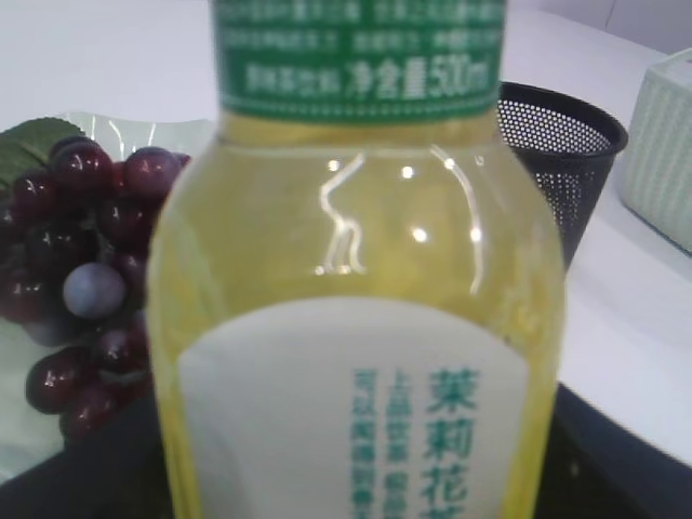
> How far is the grapes displaced sideways from the gripper fingers?
Left by 8.7 centimeters
> The grapes — how far ahead of the fingertips along the approach axis?
4.9 centimeters
